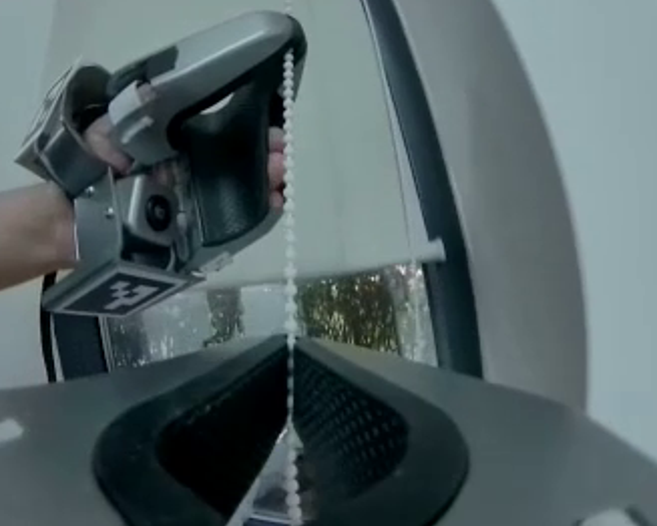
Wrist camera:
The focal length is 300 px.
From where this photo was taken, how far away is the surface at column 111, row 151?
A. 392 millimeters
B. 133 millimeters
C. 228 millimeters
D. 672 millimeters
B
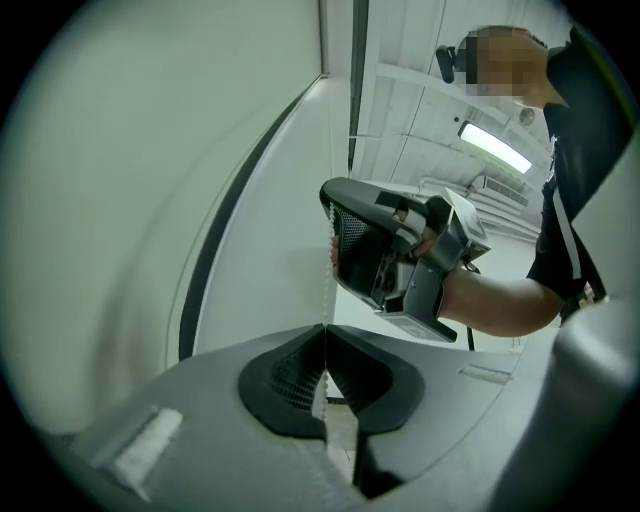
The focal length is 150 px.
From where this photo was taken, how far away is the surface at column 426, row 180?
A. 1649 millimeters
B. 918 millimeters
A
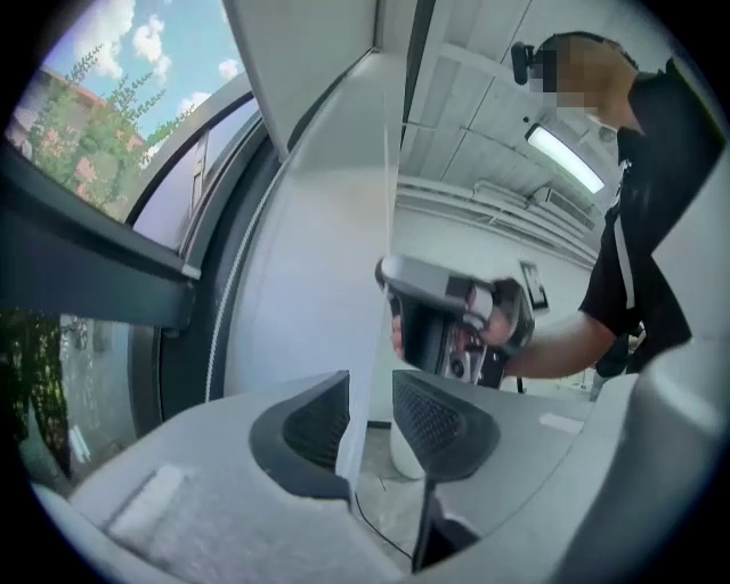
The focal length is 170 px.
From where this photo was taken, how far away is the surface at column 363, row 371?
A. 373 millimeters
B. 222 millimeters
B
